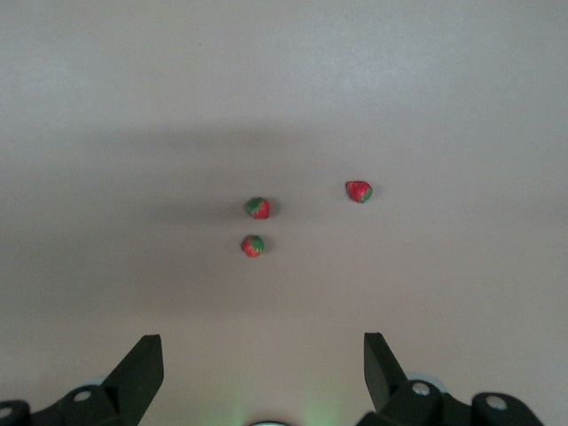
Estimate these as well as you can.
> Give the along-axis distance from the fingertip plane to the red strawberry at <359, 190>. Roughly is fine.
That'd be 0.33 m.
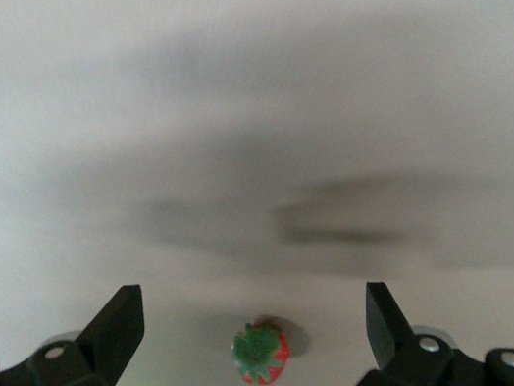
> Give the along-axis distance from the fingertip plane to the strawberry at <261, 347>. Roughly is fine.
That'd be 0.04 m.
